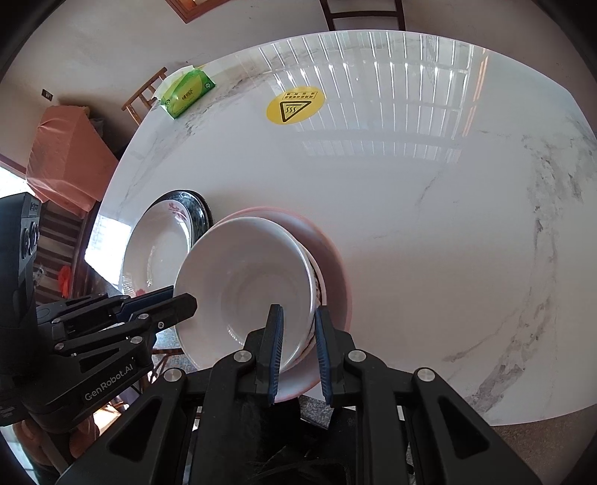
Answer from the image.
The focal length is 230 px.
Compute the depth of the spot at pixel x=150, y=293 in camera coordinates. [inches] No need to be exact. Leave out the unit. 6
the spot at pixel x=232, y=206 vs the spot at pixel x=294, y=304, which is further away spot at pixel x=232, y=206
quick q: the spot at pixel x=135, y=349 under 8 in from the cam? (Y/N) Y
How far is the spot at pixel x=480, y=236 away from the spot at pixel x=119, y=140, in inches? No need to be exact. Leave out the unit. 115
